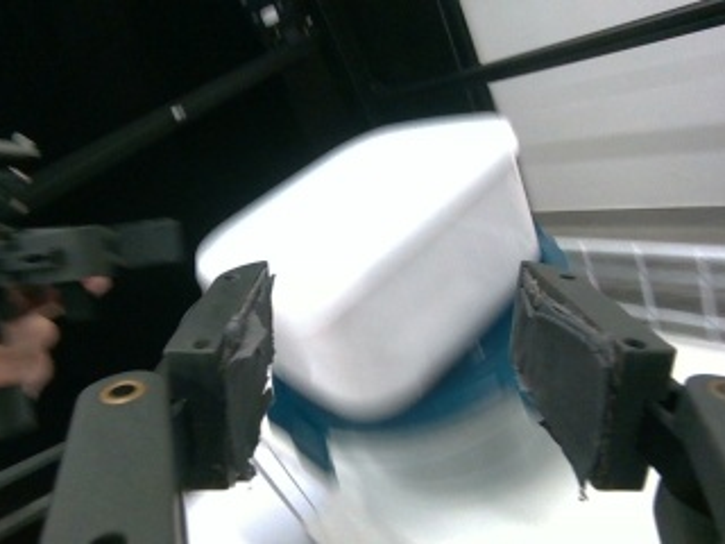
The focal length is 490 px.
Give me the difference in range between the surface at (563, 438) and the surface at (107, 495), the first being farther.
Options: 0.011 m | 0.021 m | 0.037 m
0.037 m
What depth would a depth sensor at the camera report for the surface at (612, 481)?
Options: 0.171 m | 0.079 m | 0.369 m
0.079 m
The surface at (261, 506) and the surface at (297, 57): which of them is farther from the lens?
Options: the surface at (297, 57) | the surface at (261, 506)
the surface at (297, 57)
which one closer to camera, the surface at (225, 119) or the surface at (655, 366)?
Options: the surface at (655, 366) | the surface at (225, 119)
the surface at (655, 366)
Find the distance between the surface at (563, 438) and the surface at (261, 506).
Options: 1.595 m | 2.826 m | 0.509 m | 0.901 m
0.509 m
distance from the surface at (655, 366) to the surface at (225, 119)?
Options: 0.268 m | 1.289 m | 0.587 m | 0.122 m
1.289 m
